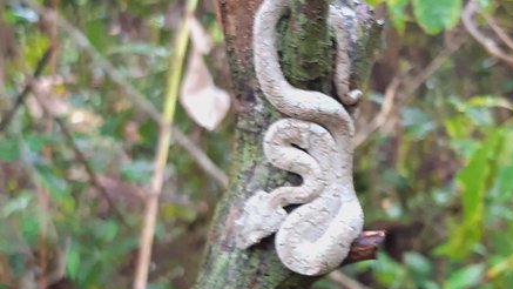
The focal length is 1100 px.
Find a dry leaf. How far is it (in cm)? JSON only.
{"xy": [202, 83], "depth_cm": 74.1}
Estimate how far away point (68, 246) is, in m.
0.948
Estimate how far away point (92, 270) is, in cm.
94.0
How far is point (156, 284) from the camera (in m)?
1.002
